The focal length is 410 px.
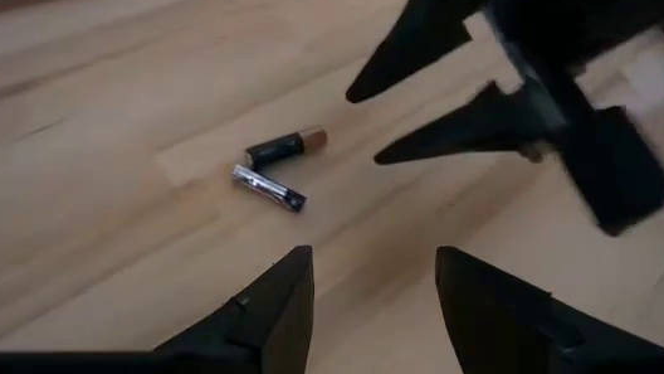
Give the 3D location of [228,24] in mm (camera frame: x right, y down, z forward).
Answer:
(-69, -108, 271)

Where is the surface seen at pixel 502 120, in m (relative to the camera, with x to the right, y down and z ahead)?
(0.069, -0.027, 0.165)

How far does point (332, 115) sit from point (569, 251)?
0.188 meters

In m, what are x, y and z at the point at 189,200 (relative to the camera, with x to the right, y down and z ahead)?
(-0.076, 0.007, 0.218)

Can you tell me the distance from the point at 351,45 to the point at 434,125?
132mm

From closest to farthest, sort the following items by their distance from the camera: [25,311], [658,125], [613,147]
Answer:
[613,147], [25,311], [658,125]

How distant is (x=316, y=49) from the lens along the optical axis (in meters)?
0.284

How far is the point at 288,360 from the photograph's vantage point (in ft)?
0.246

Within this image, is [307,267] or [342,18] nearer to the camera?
[307,267]

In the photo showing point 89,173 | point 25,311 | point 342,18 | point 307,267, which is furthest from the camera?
point 342,18

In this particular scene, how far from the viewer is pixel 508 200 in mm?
280

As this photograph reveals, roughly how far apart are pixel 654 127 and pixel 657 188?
0.294m

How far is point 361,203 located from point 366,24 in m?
0.146

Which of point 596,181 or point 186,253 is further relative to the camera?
point 186,253

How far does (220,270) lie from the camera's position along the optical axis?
209 millimetres

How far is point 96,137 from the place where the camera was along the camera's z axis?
21.8 centimetres

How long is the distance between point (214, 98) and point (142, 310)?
125mm

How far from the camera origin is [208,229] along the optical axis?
0.706ft

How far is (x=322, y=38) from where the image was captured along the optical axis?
29.0 cm

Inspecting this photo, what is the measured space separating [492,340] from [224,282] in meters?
0.158

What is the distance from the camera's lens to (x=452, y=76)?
31.2 centimetres

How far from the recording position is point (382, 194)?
25.4 centimetres

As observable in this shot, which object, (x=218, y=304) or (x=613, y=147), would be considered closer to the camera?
(x=613, y=147)
